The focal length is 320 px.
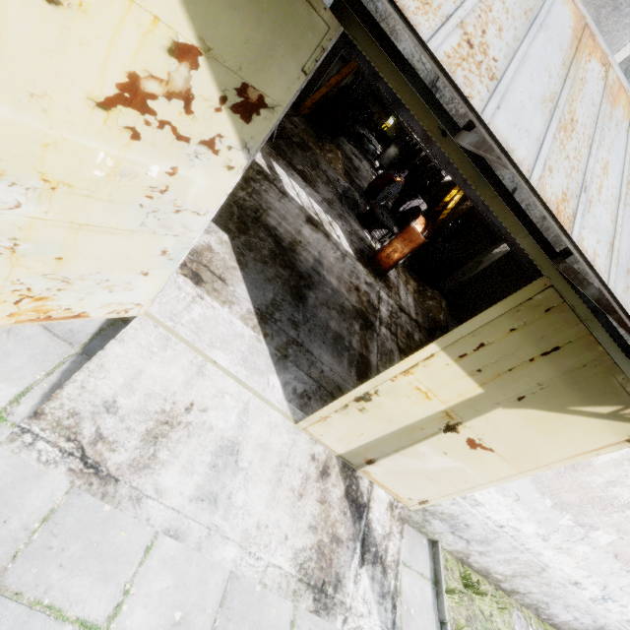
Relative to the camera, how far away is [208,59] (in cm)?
206

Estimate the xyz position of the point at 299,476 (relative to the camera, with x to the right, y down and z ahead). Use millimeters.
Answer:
(-228, 2416, 4699)

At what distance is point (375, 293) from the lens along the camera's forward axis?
1080 cm

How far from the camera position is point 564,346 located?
135 inches

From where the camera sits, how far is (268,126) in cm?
273

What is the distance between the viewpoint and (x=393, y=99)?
288 cm

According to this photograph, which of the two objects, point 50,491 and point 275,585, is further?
point 275,585

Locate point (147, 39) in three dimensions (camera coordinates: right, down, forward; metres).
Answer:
(-0.97, -1.59, 1.82)

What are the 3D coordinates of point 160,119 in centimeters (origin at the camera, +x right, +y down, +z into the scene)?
(-109, -138, 223)

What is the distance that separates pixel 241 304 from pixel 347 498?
3733 mm

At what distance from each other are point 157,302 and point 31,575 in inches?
120

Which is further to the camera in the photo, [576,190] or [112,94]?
[112,94]

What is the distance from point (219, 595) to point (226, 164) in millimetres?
4486

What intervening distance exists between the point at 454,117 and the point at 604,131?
3.45ft

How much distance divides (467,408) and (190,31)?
461 centimetres

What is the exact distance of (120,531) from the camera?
126 inches

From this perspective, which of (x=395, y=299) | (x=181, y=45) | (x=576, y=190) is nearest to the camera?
(x=576, y=190)

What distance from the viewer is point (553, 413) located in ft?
12.9

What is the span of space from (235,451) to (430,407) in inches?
107

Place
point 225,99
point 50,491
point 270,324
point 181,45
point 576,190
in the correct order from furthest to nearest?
point 270,324
point 50,491
point 225,99
point 181,45
point 576,190

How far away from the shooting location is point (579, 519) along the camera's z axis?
5.02 meters

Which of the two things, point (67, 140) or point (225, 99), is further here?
point (225, 99)

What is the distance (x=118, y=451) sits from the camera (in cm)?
351
